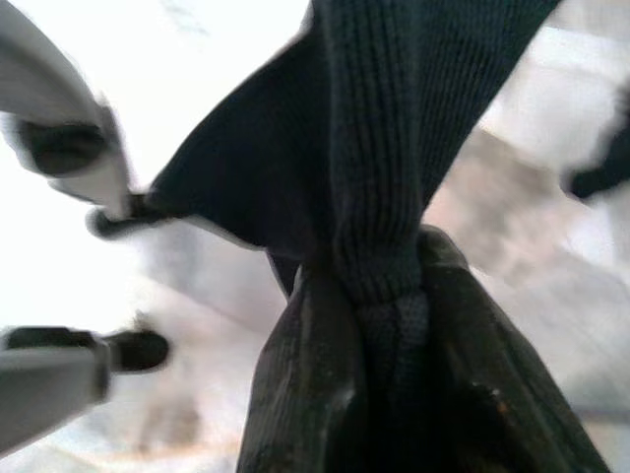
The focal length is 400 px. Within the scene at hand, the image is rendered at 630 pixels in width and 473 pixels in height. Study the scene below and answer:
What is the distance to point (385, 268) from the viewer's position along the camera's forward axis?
0.07 meters

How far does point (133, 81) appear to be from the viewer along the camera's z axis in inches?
31.03

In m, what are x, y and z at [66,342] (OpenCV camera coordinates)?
(-0.251, 0.112, 0.397)

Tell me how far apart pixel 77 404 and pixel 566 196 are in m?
1.02

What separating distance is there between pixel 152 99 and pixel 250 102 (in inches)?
31.55

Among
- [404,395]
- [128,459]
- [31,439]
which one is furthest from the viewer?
[128,459]

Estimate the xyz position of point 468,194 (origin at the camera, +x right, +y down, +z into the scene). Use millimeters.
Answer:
(341, -82, 891)

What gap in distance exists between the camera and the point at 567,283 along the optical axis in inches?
35.55

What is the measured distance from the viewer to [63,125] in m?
0.37

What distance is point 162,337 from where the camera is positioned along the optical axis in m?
0.71

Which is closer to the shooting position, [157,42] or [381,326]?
[381,326]

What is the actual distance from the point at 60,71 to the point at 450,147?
383mm

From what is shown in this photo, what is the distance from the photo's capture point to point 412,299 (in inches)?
2.54

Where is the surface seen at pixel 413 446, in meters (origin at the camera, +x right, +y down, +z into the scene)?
(0.015, 0.033, 0.061)

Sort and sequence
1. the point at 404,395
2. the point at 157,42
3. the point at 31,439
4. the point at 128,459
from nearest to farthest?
1. the point at 404,395
2. the point at 31,439
3. the point at 128,459
4. the point at 157,42

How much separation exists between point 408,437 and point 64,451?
2.676 ft

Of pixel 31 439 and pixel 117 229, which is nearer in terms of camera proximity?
pixel 31 439

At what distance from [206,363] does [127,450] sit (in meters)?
0.19

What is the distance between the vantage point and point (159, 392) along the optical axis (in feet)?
2.30

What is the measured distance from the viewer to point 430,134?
0.07 metres

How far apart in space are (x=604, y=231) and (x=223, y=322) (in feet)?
2.94

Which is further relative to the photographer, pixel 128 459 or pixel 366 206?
pixel 128 459

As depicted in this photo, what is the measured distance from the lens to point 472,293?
0.212 feet
